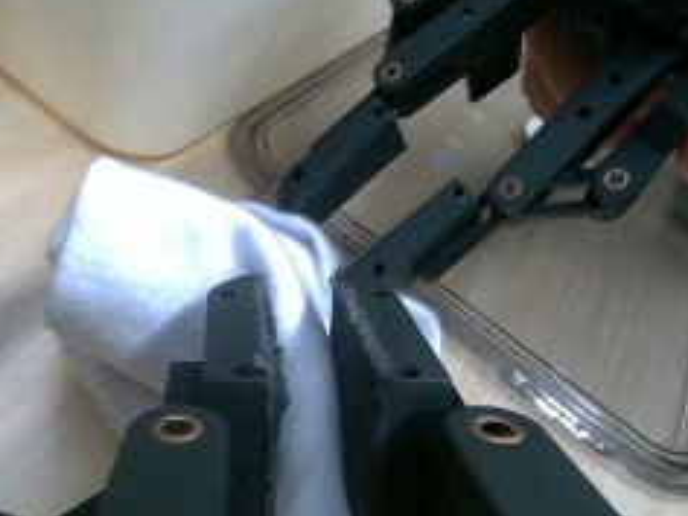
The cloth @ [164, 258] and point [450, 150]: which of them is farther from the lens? Point [450, 150] is the farther one.
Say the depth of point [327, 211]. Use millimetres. Estimated at 184 millimetres.
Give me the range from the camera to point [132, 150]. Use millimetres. That's 205 millimetres.
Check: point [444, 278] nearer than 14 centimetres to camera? no
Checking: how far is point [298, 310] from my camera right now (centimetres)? 9.7 centimetres from the camera.
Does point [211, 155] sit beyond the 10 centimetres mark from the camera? yes
